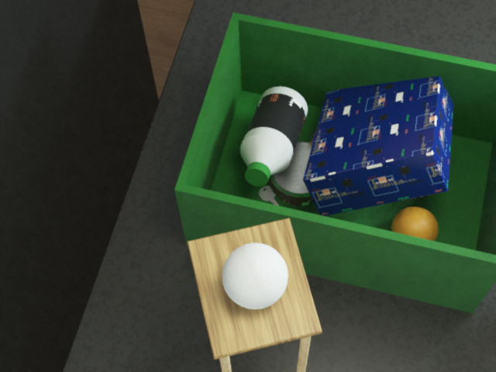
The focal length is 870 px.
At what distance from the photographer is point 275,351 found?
1.088 metres

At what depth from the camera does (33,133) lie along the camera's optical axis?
1.328m

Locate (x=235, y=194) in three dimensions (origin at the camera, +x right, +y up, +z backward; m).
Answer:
(-0.016, -0.011, -1.182)

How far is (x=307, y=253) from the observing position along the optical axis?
1.067 m

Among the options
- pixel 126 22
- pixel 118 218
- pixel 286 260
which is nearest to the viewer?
pixel 286 260

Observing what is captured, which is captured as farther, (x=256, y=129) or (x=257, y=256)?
(x=256, y=129)

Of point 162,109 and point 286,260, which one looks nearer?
point 286,260

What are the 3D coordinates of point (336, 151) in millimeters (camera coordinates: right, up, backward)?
(109, 42, -1064)

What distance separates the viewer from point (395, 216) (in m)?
1.120

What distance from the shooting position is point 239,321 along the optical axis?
2.570 ft

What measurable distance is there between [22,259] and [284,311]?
731 mm

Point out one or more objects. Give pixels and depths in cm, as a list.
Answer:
- box (380, 145): 103.3 cm
- ball (255, 276): 74.2 cm

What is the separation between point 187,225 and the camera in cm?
108.9

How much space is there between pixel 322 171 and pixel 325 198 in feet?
0.114

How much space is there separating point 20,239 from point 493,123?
2.420 ft

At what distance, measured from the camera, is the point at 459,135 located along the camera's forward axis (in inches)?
47.71

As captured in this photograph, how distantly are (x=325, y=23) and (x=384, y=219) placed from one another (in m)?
0.331

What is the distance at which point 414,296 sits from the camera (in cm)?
110.4
